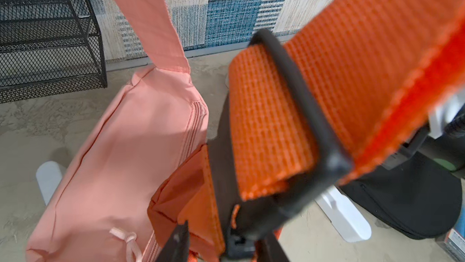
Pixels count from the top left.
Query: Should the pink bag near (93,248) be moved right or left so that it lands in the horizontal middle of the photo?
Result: right
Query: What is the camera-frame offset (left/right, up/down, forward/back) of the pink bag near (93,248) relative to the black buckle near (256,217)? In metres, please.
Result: left by 0.140, down by 0.101 and forward by 0.162
